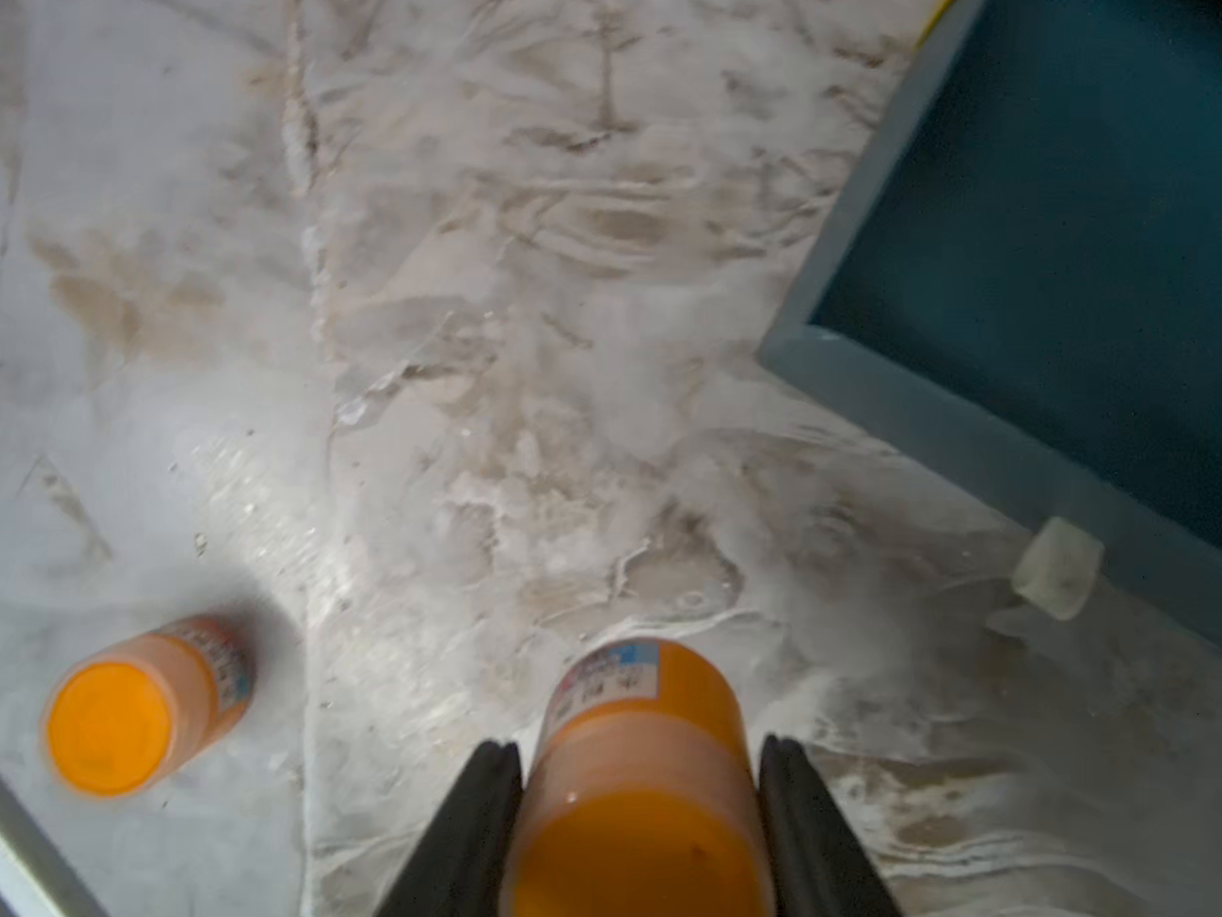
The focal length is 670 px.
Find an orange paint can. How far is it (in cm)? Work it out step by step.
Location: (152, 698)
Edges: (114, 646), (181, 765)
Size in the image = sqrt((181 - 114)^2 + (765 - 646)^2) = 137 px
True size ≈ 3.2 cm
Depth = focal length * true size / size in the image = 670 * 3.2 / 137 = 15.6 cm
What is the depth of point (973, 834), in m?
0.201
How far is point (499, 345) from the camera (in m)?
0.206
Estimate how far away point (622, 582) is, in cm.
20.2
